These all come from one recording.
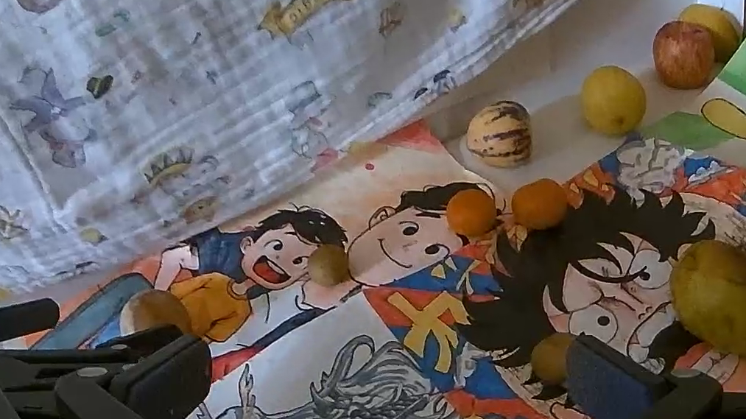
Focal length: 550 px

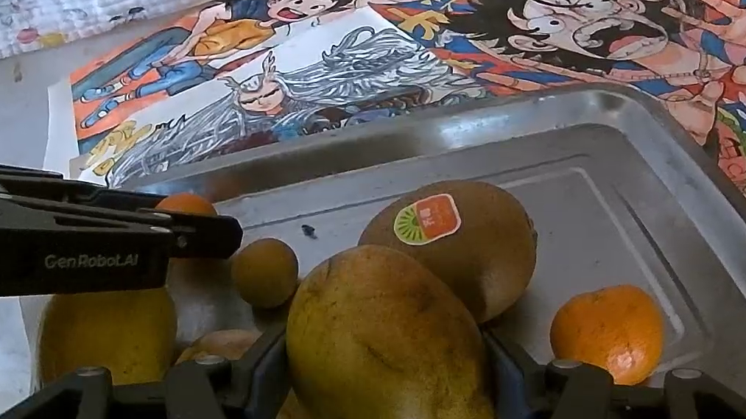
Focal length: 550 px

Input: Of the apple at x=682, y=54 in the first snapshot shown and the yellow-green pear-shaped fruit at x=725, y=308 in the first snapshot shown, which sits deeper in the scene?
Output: The apple.
